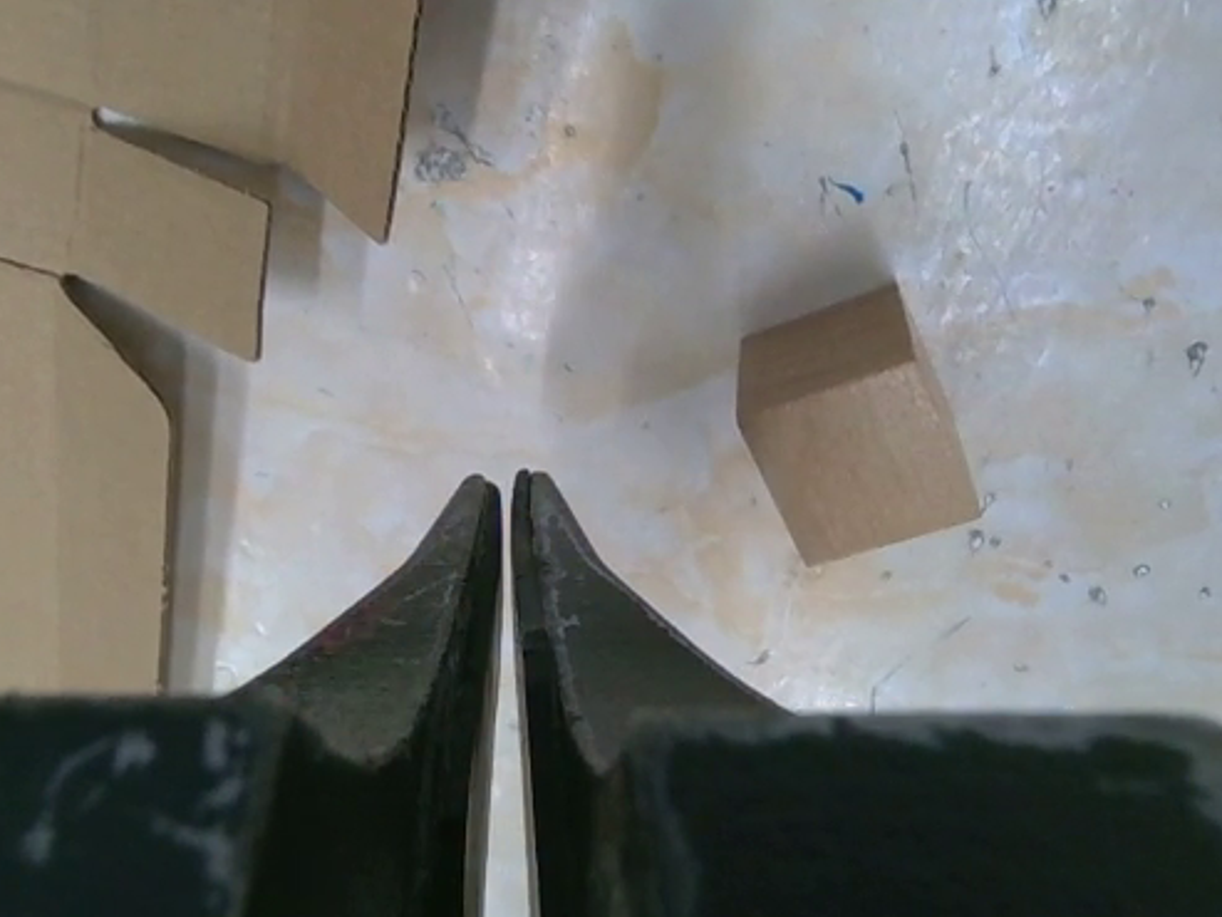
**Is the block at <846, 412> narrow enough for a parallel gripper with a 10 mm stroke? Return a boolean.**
False

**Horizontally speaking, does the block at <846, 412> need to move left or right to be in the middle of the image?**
Left.

